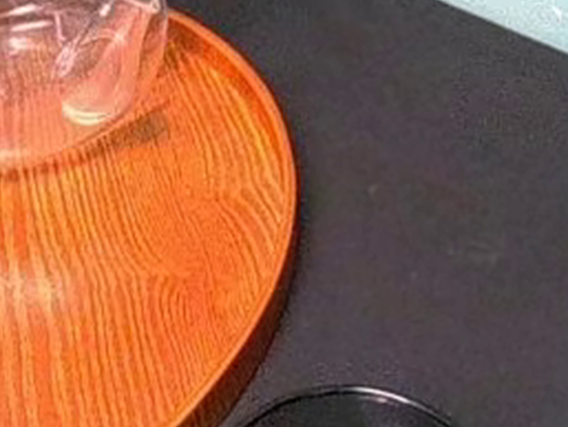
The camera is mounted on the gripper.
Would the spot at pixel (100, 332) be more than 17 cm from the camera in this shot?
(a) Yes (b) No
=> (a) Yes
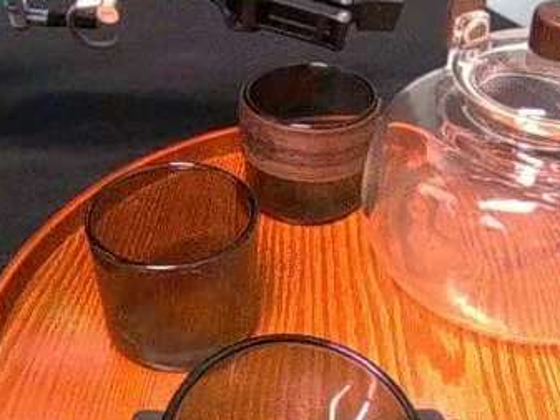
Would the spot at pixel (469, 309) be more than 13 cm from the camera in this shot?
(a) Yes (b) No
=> (a) Yes
